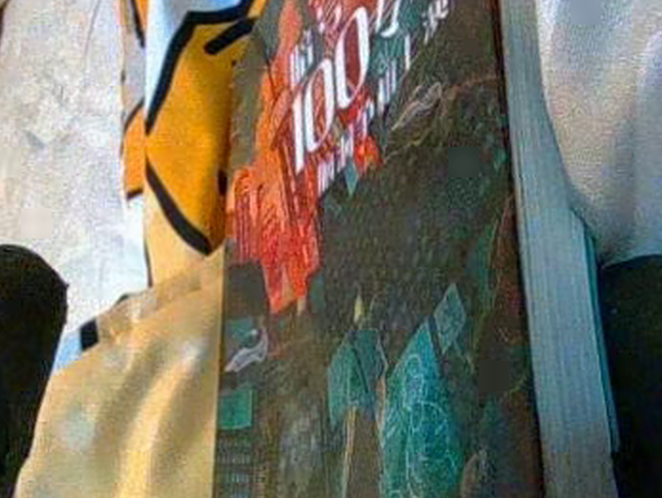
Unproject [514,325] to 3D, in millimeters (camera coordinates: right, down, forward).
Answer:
(20, 8, 88)

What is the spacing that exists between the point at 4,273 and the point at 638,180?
76mm

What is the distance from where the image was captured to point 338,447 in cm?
12.9

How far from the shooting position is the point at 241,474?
17.8cm

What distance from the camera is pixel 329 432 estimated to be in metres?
0.135

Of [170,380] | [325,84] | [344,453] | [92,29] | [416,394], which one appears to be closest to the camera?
[416,394]

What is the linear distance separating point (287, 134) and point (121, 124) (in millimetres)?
262

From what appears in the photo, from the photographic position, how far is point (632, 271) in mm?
94

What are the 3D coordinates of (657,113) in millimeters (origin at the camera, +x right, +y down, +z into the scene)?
(36, -15, 88)

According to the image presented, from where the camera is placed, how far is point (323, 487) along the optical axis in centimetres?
13.3

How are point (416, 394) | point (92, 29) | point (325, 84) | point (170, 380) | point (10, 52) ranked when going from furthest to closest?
point (10, 52), point (92, 29), point (170, 380), point (325, 84), point (416, 394)

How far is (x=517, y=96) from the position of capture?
9.7cm

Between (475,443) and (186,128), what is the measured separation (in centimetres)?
21.7

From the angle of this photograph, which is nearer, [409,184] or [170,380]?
[409,184]

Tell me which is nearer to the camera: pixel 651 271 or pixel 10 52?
pixel 651 271

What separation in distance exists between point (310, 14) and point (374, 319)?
0.296 feet

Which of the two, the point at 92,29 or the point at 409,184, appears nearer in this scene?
the point at 409,184

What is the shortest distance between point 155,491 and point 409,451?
0.434 ft

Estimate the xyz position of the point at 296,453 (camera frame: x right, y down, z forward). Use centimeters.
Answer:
(-0.7, 3.9, 14.9)

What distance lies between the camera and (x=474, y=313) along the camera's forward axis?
3.75 inches

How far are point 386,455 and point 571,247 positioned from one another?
4.1cm

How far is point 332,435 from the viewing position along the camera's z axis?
133 millimetres

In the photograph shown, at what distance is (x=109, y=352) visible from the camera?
0.781 feet
